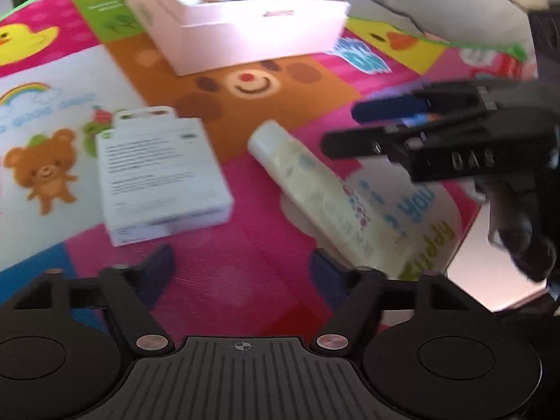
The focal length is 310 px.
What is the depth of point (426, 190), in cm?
21.8
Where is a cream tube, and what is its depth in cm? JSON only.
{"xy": [334, 207], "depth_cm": 16.2}
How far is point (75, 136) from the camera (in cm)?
19.8
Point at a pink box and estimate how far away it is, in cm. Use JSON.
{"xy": [298, 17], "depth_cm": 27.0}
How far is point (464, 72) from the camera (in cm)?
36.0
